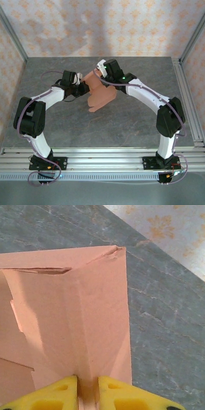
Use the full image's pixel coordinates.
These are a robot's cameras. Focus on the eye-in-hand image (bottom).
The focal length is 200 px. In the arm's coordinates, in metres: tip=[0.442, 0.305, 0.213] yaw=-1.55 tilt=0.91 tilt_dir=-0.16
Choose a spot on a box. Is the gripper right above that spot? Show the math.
Box: at (75, 306)
Where the gripper would land: (88, 385)
Gap right in the picture ≈ -0.011 m
Gap up in the picture ≈ 0.027 m
Picture right, in the arm's axes = (cos(yaw), sin(yaw)) = (cos(-1.55), sin(-1.55)) = (0.021, -1.000)
Picture up, in the arm's axes = (-sin(yaw), cos(yaw)) = (1.000, 0.021)
Move = gap right × picture right + gap up × picture up = -0.011 × (0.021, -1.000) + 0.027 × (1.000, 0.021) = (0.027, 0.012) m
Goal = tip + move = (0.442, 0.305) + (0.027, 0.012) = (0.469, 0.317) m
Length of the move = √(0.027² + 0.012²) = 0.030 m
Lined up (within 0.02 m)? 0.030 ≥ 0.02, so no
